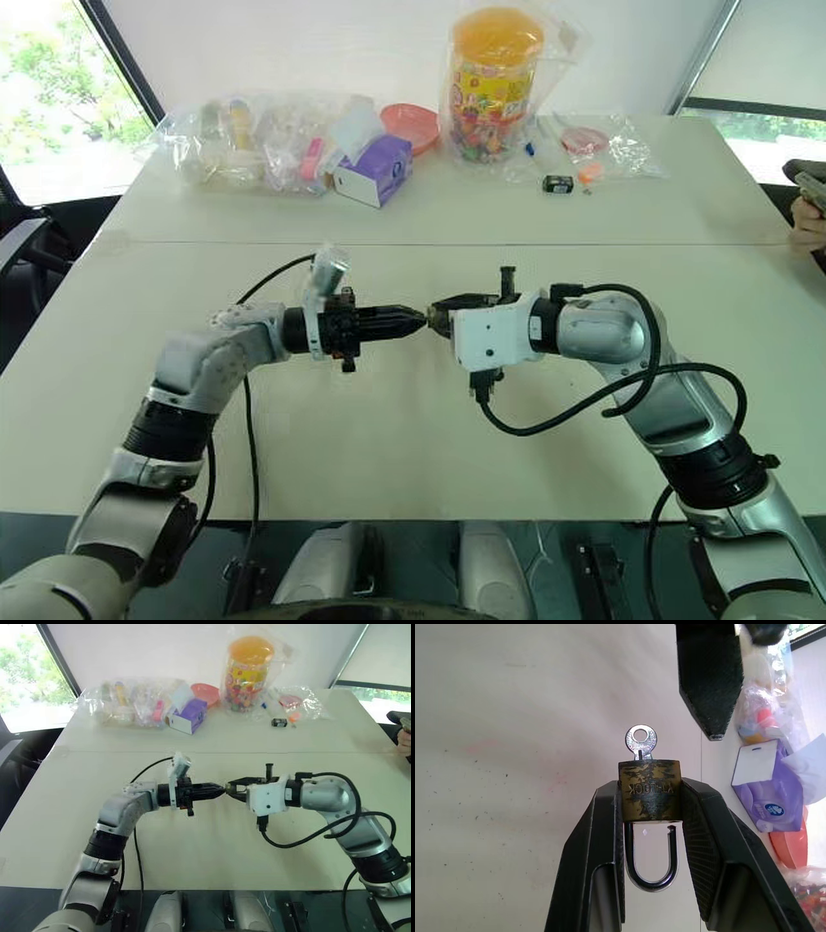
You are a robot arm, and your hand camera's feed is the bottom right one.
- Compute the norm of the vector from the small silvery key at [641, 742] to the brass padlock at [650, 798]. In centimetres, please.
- About 2.9 cm
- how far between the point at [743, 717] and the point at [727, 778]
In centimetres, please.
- About 10.6 cm
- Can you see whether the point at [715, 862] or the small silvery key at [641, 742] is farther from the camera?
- The small silvery key at [641, 742]
